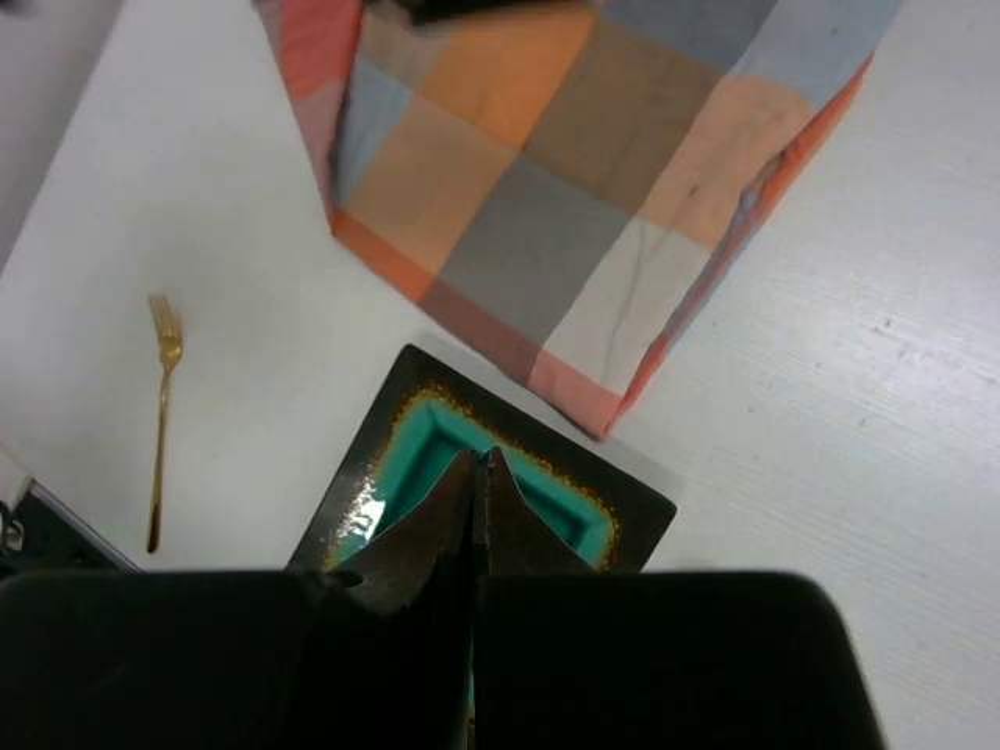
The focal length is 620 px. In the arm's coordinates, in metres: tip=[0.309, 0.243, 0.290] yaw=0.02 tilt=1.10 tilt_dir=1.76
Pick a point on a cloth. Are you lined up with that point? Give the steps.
Cloth: pixel (557, 172)
Spot straight below the gripper: (622, 483)
Offset right in the image ~ -0.034 m
Offset up in the image ~ 0.207 m
Image right, in the arm's axes = (cos(yaw), sin(yaw)) = (cos(0.02), sin(0.02)) = (1.000, 0.020)
Image up, in the arm's axes = (-sin(yaw), cos(yaw)) = (-0.020, 1.000)
Move = offset right * image right + offset up * image up = -0.034 * (1.000, 0.020) + 0.207 * (-0.020, 1.000) = (-0.038, 0.206) m
Goal = tip + move = (0.309, 0.243) + (-0.038, 0.206) = (0.271, 0.449) m
Length of the move = sqrt((-0.038)**2 + 0.206**2) = 0.209 m
Lined up (within 0.02 m)? 0.209 >= 0.02, so no
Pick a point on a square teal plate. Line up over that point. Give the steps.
Square teal plate: pixel (428, 413)
Spot straight below the gripper: (622, 483)
Offset right in the image ~ -0.128 m
Offset up in the image ~ 0.050 m
Image right, in the arm's axes = (cos(yaw), sin(yaw)) = (cos(0.02), sin(0.02)) = (1.000, 0.020)
Image up, in the arm's axes = (-sin(yaw), cos(yaw)) = (-0.020, 1.000)
Move = offset right * image right + offset up * image up = -0.128 * (1.000, 0.020) + 0.050 * (-0.020, 1.000) = (-0.129, 0.047) m
Goal = tip + move = (0.309, 0.243) + (-0.129, 0.047) = (0.180, 0.290) m
Length of the move = sqrt((-0.129)**2 + 0.047**2) = 0.137 m
Lined up to begin with (within 0.02 m)? 0.137 >= 0.02, so no
